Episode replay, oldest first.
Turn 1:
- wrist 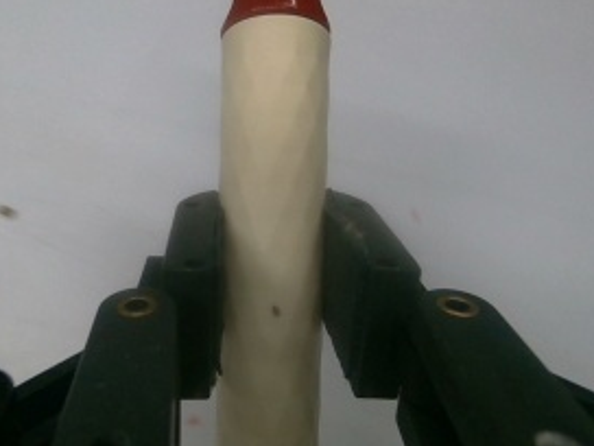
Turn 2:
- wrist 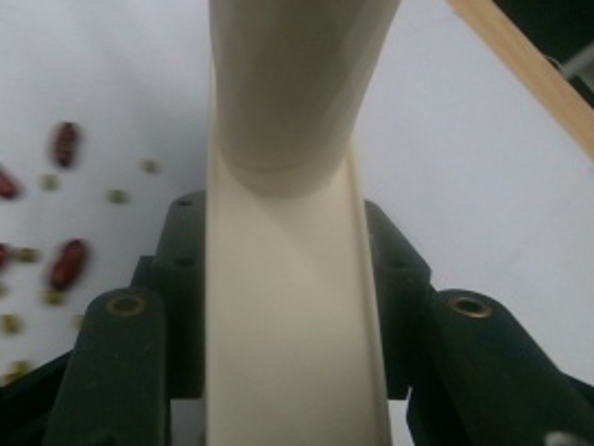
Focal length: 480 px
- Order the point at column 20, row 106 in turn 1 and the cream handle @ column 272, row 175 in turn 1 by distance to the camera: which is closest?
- the cream handle @ column 272, row 175 in turn 1
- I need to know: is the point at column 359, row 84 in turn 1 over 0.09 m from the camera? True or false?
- true
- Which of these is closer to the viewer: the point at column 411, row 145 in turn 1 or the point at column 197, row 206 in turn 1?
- the point at column 197, row 206 in turn 1
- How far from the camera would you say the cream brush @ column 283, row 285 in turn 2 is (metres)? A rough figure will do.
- 0.08 m
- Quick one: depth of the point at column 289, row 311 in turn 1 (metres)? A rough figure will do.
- 0.09 m
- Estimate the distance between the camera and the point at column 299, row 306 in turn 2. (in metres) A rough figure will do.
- 0.08 m
